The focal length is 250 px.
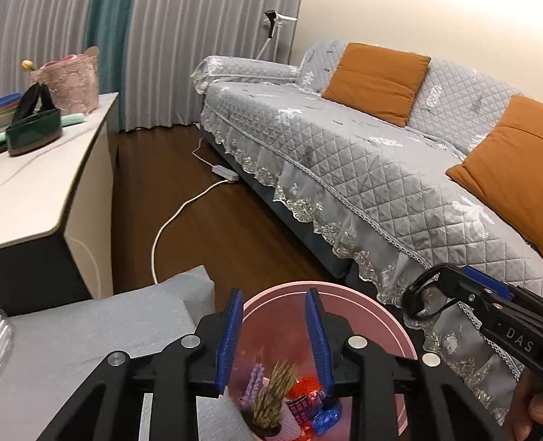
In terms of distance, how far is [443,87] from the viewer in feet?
2.644

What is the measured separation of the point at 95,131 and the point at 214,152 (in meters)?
1.055

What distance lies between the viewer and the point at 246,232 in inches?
34.00

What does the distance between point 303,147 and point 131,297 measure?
568mm

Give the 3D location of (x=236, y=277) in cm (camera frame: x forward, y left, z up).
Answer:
(68.9, 9.9, -16.0)

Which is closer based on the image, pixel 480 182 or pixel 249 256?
pixel 480 182

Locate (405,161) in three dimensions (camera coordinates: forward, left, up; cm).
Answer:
(45.2, -27.5, 12.4)

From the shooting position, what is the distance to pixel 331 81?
46.12 inches

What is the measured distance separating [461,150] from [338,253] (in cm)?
73.9

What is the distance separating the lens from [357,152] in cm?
51.5

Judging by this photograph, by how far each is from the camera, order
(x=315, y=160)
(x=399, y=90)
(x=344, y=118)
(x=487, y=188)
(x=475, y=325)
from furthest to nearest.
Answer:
(x=399, y=90) > (x=344, y=118) > (x=315, y=160) > (x=487, y=188) > (x=475, y=325)

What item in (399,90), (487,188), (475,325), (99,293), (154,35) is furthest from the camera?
(154,35)

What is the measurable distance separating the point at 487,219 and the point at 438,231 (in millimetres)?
99

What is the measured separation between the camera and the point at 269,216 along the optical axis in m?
0.961

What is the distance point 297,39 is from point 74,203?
224.3 cm

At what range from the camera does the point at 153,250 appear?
0.714m

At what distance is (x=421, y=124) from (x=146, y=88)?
6.068 ft

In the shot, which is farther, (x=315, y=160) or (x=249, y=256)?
(x=249, y=256)

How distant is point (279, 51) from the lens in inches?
71.71

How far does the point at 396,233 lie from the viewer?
0.448m

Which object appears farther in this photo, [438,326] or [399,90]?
[399,90]

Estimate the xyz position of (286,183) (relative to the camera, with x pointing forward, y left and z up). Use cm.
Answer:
(73.7, -4.4, 11.0)

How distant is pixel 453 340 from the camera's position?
338 millimetres
